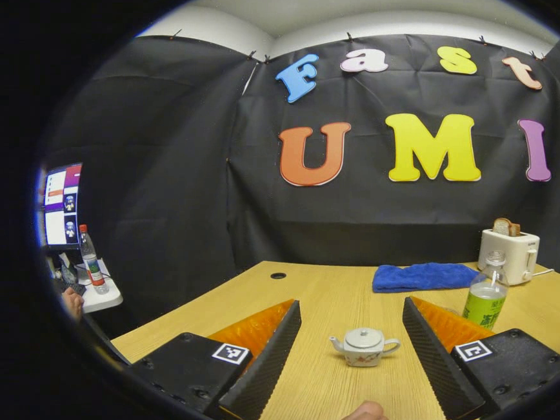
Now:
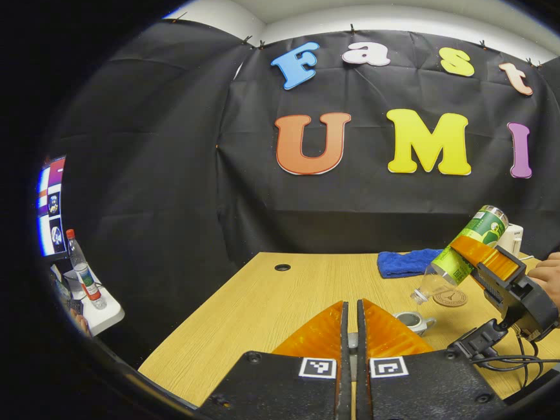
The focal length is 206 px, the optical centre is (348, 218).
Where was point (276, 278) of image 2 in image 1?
[269, 285]
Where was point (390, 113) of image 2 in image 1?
[389, 119]
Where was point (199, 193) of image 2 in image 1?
[209, 203]
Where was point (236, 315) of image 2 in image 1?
[217, 314]
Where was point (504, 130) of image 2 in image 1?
[515, 129]
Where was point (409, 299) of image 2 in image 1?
[392, 315]
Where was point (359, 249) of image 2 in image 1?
[361, 261]
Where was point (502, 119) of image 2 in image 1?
[512, 117]
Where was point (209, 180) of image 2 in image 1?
[219, 191]
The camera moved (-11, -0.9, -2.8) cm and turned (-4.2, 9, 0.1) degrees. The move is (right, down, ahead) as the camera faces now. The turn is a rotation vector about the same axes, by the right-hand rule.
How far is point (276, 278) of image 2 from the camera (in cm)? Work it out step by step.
Match in image 1: (269, 285)
Lens distortion: too large to triangulate
Estimated depth ≈ 53.3 cm
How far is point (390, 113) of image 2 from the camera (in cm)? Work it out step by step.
Match in image 1: (389, 119)
Lens distortion: too large to triangulate
Estimated depth ≈ 69.1 cm
